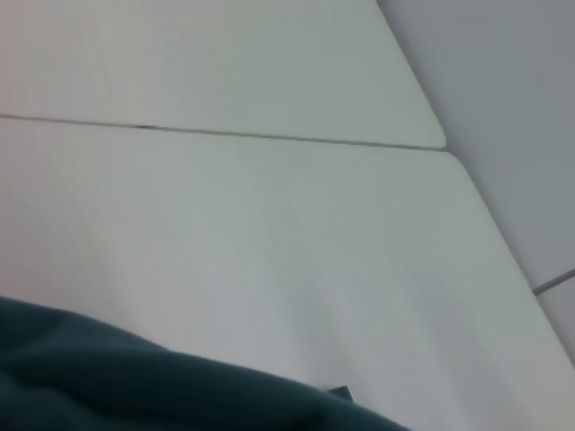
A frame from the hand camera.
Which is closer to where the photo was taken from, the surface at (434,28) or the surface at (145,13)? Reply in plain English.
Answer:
The surface at (145,13) sits closer.
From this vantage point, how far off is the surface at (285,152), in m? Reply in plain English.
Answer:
The camera is 0.668m from the surface at (285,152).
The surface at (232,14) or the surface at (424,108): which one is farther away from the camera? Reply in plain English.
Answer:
It would be the surface at (424,108).
